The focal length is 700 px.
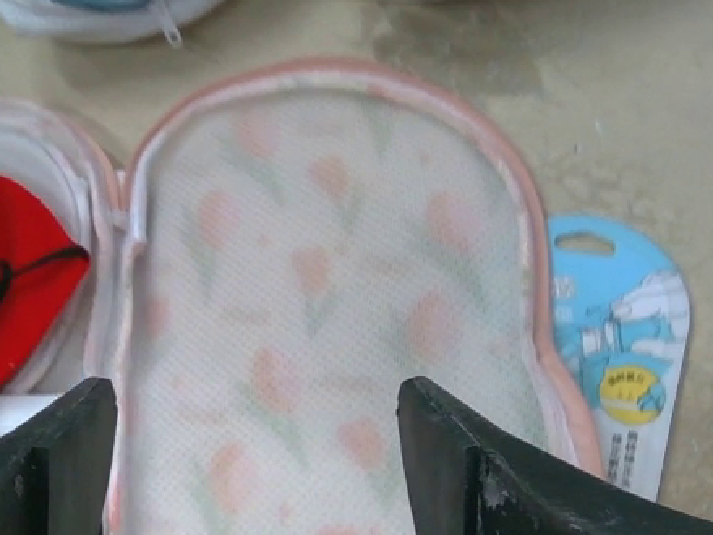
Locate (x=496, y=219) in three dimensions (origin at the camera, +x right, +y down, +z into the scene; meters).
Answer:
(0.057, -0.019, 0.306)

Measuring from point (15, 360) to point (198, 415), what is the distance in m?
0.080

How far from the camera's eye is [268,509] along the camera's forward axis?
0.274 m

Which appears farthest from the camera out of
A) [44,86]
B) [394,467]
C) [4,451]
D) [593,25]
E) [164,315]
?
[44,86]

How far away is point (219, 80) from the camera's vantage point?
34.8 centimetres

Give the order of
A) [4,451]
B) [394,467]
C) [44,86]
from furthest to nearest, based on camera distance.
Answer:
[44,86], [394,467], [4,451]

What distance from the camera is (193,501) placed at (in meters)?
0.279

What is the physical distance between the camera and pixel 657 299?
282mm

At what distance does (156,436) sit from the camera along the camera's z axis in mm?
292

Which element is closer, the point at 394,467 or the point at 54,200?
the point at 394,467

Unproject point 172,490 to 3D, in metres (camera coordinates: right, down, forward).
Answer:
(-0.078, 0.094, 0.282)

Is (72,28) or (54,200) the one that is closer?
(54,200)

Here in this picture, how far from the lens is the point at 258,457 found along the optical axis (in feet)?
0.926

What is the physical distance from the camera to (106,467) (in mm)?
131

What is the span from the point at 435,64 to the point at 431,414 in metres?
0.249

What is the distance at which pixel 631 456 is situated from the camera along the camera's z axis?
261 millimetres

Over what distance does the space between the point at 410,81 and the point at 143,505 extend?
0.737 feet

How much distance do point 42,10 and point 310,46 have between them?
0.132 metres

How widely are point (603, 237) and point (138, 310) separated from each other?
7.96 inches

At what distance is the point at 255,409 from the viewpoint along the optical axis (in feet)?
0.952

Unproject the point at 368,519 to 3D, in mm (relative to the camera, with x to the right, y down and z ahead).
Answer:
(4, 97, 268)

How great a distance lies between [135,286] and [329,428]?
0.116 metres
